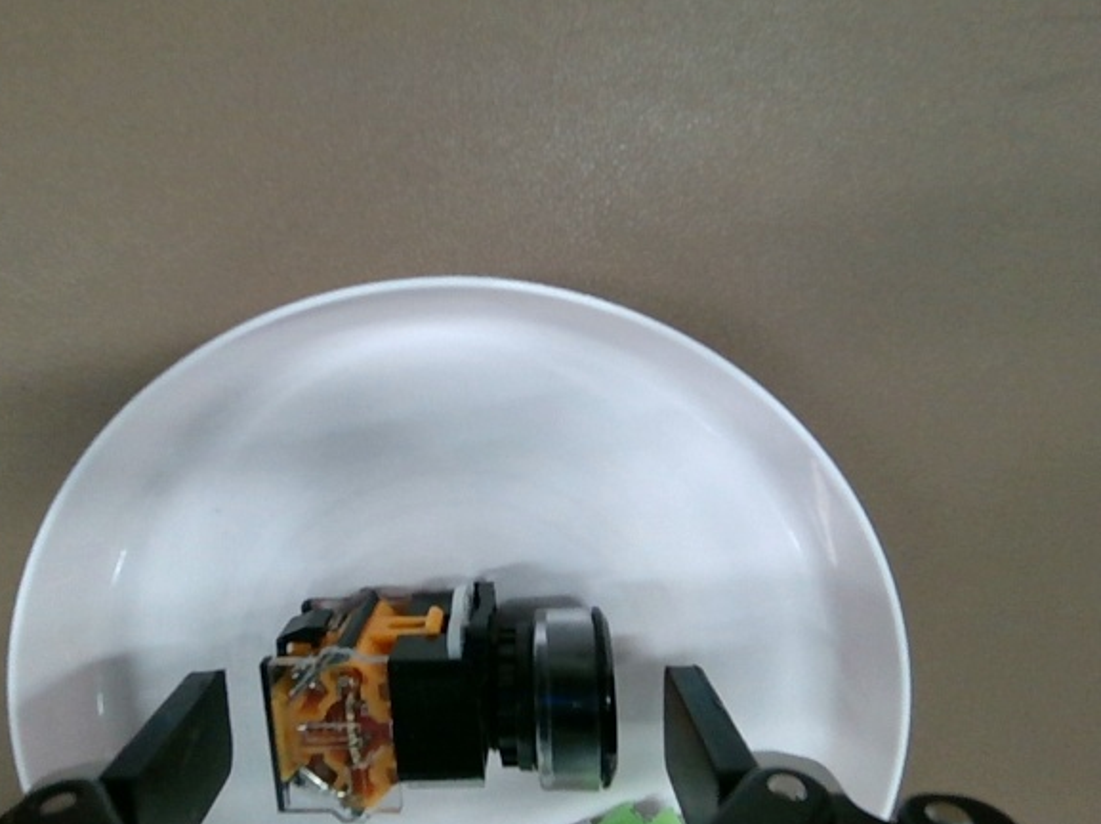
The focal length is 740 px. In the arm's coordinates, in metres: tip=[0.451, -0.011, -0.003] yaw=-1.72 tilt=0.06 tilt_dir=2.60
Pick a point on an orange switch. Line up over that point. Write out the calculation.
Orange switch: pixel (436, 699)
Where the gripper would land: (445, 681)
Error right in the image ≈ 0.000 m
Error up in the image ≈ 0.010 m (as if seen from straight overhead; perspective puts the point's pixel below the landing spot)
Image right, in the arm's axes = (cos(yaw), sin(yaw)) = (cos(-1.72), sin(-1.72)) = (-0.149, -0.989)
Image up, in the arm's axes = (-sin(yaw), cos(yaw)) = (0.989, -0.149)
Move = error right × image right + error up × image up = 0.000 × (-0.149, -0.989) + 0.010 × (0.989, -0.149) = (0.010, -0.001) m
New position = tip + move = (0.451, -0.011) + (0.010, -0.001) = (0.461, -0.012) m
Length of the move = √(0.010² + (-0.001)²) = 0.010 m
Already lined up (within 0.02 m)? 0.010 < 0.02, so yes
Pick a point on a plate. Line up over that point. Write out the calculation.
Plate: pixel (451, 466)
Where the gripper would land: (445, 681)
Error right in the image ≈ 0.003 m
Error up in the image ≈ 0.050 m
Image right, in the arm's axes = (cos(yaw), sin(yaw)) = (cos(-1.72), sin(-1.72)) = (-0.149, -0.989)
Image up, in the arm's axes = (-sin(yaw), cos(yaw)) = (0.989, -0.149)
Move = error right × image right + error up × image up = 0.003 × (-0.149, -0.989) + 0.050 × (0.989, -0.149) = (0.049, -0.010) m
New position = tip + move = (0.451, -0.011) + (0.049, -0.010) = (0.500, -0.021) m
Length of the move = √(0.049² + (-0.010)²) = 0.050 m
Already lined up (within 0.02 m)? 0.050 ≥ 0.02, so no
